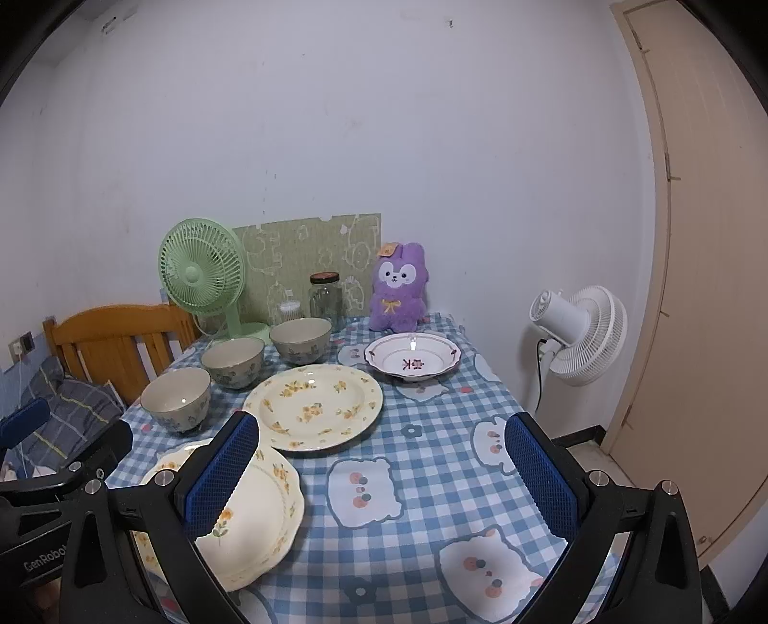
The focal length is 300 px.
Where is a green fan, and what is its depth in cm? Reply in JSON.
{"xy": [201, 260], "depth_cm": 49.2}
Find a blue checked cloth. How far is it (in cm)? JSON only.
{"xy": [382, 570], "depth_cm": 20.0}
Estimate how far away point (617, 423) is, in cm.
97.3
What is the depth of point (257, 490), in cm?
27.6
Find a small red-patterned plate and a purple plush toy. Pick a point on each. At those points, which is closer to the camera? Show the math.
Small red-patterned plate: at (406, 356), depth ≈ 57.6 cm
Purple plush toy: at (401, 276), depth ≈ 67.5 cm
Depths: 57.6 < 67.5
Answer: small red-patterned plate
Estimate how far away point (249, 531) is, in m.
0.226
